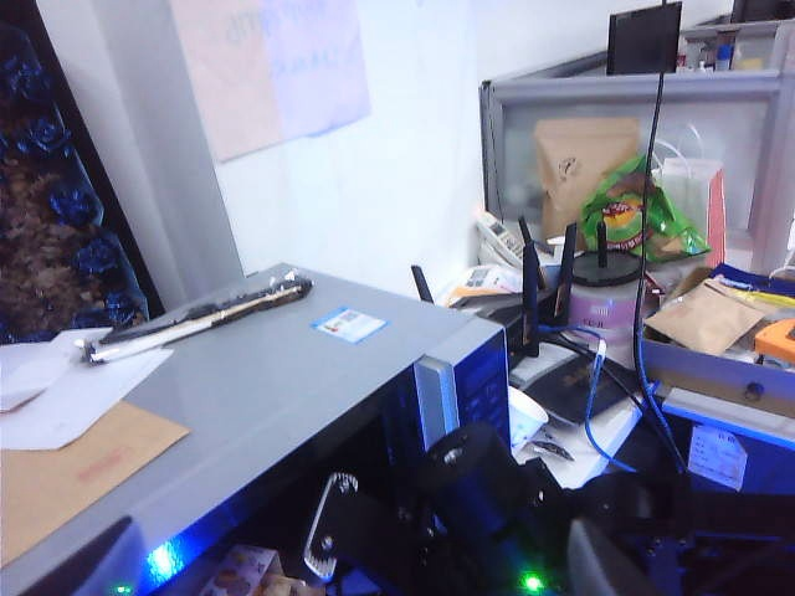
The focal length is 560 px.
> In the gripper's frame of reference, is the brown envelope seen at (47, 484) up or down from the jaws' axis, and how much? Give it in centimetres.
20.6 down
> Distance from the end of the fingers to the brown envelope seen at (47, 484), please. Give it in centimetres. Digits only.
36.5
